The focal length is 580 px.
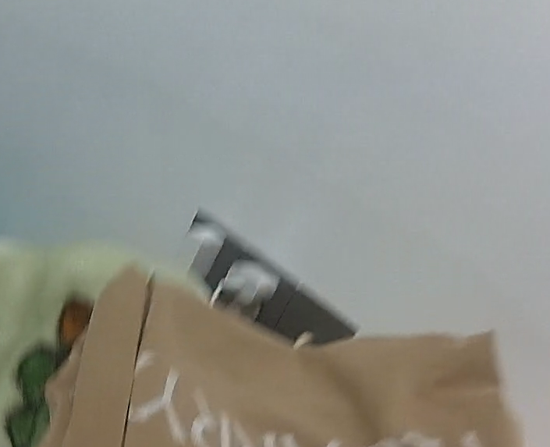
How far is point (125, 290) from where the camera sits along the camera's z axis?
0.343 m

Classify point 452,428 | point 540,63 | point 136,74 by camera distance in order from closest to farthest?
point 452,428, point 540,63, point 136,74

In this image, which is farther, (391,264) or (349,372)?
(391,264)

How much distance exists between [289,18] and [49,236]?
499 mm

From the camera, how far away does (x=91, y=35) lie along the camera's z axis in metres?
0.821

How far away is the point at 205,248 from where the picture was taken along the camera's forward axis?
63.8cm

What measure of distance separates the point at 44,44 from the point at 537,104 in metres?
0.763

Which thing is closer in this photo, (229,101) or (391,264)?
(391,264)

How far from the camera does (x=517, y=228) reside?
489 millimetres

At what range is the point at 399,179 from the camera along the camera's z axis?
554 millimetres

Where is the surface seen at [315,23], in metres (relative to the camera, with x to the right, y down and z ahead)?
(0.048, -0.220, 0.612)

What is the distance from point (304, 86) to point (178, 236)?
239 mm

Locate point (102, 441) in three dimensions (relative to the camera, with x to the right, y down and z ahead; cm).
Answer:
(-8.8, 11.1, 27.5)

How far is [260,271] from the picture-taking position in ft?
2.019

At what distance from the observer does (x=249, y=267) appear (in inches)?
24.41

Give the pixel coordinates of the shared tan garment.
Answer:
[278, 436]

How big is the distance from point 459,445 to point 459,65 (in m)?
0.349

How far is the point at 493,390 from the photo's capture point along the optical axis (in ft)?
1.170
